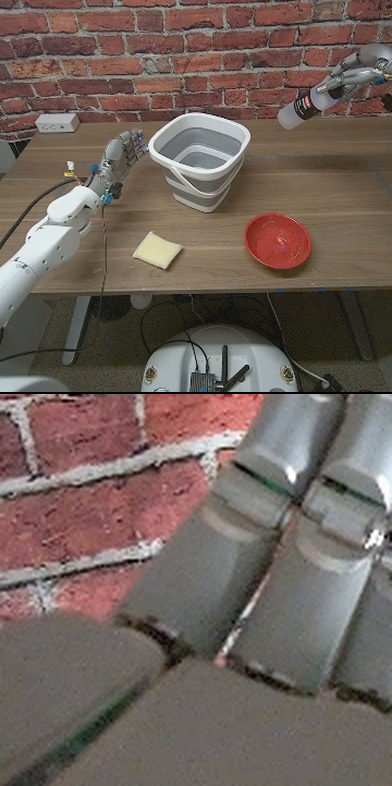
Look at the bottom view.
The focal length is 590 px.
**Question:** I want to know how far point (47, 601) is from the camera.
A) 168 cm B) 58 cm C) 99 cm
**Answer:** B

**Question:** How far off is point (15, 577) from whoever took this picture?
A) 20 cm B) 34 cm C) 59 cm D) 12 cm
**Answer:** C

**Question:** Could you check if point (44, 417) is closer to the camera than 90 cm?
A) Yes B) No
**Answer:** A

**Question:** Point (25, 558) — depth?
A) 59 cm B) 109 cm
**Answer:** A

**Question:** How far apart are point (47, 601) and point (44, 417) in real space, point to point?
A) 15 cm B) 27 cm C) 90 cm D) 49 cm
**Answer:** A

